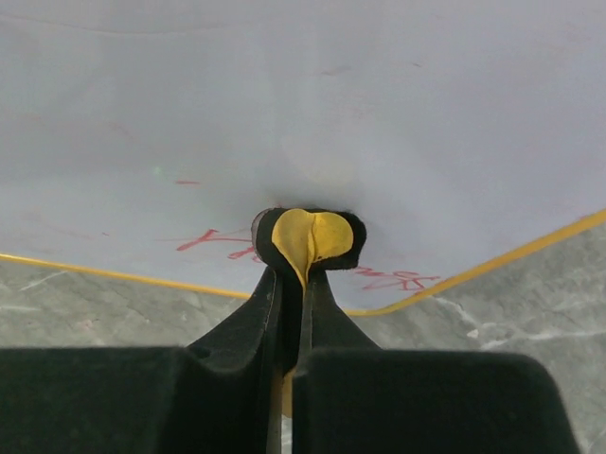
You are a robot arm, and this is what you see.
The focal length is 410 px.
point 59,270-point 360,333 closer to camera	Point 360,333
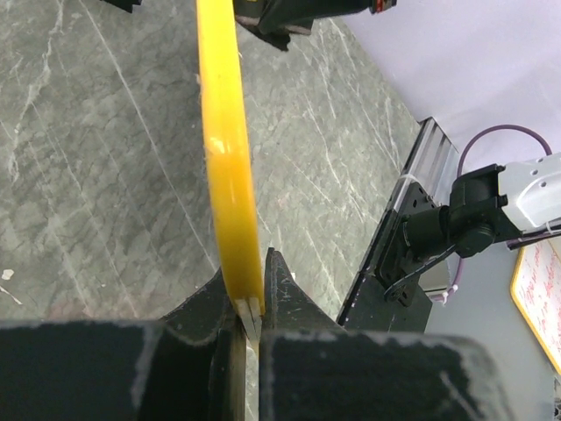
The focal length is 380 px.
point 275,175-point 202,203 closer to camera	Point 202,203
